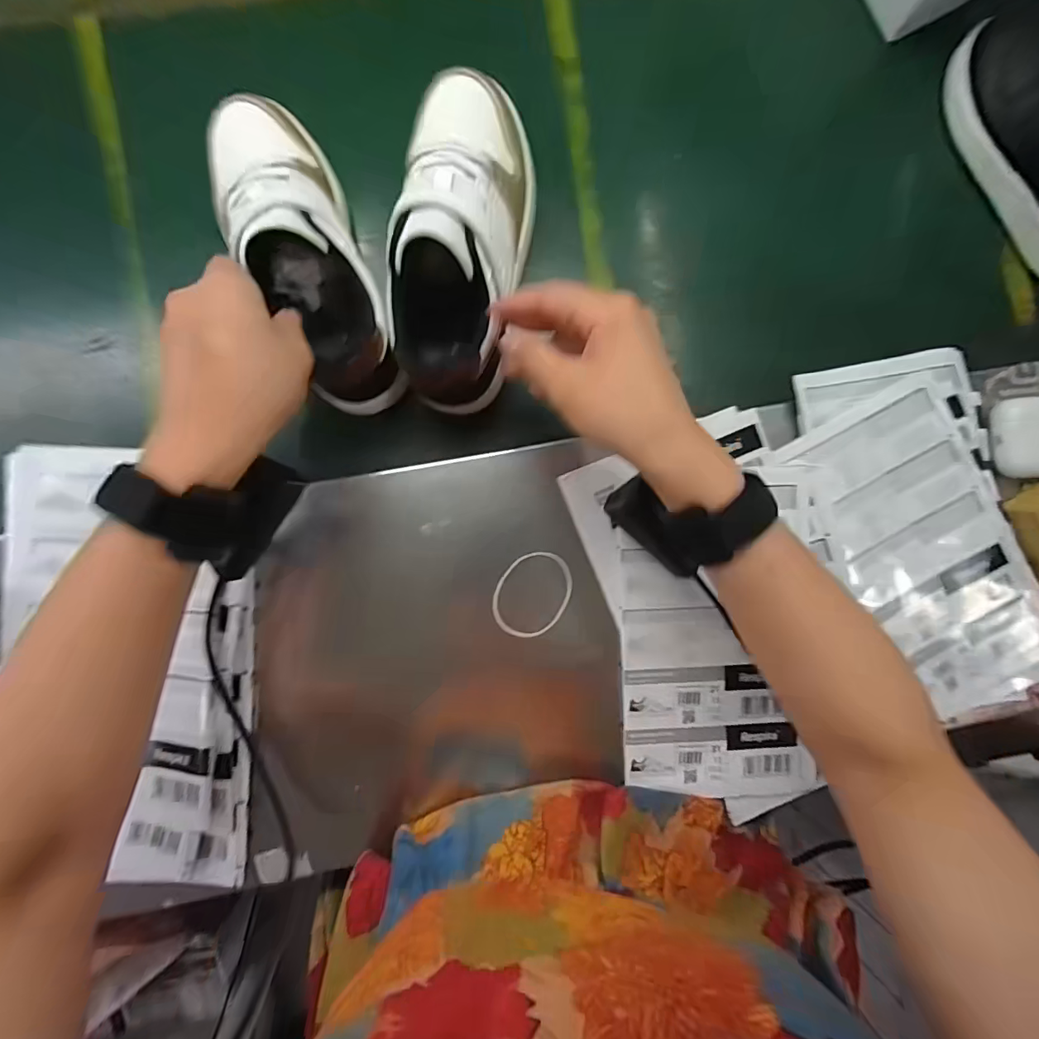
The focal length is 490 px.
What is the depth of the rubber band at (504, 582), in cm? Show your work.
Edges: (532, 551), (532, 639)
Real span ~ 6.3 cm
Span in the image = 639 - 551 = 88 px
Depth = focal length * real span / span in the image = 490 * 6.3 / 88 = 35.1 cm
